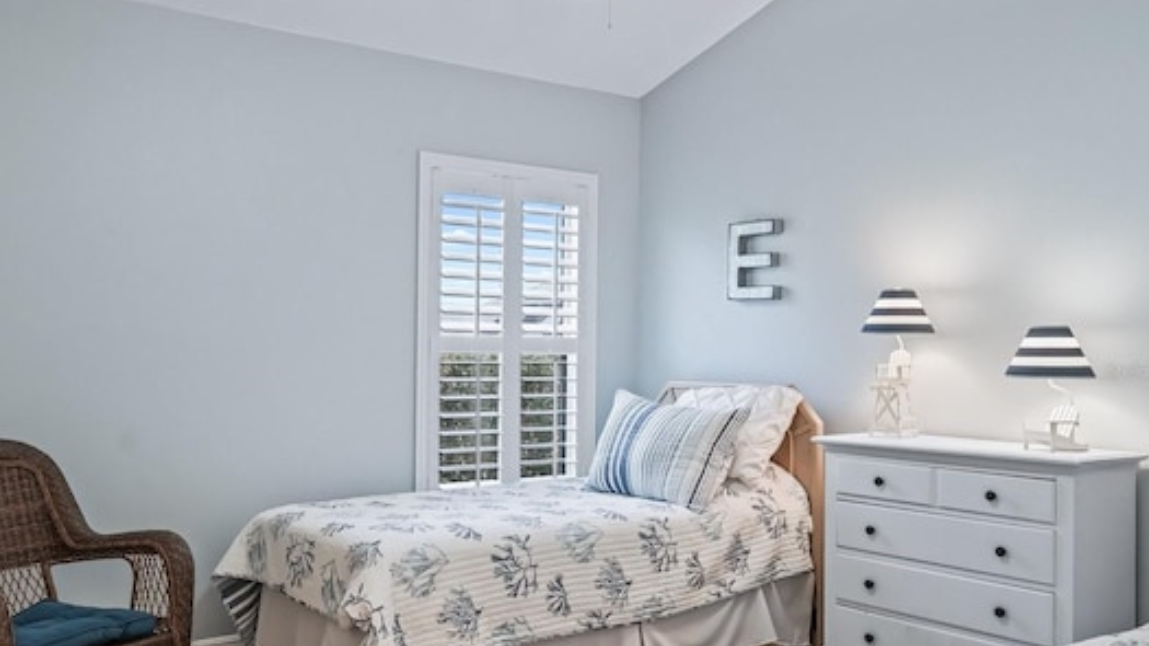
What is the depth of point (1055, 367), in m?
3.33
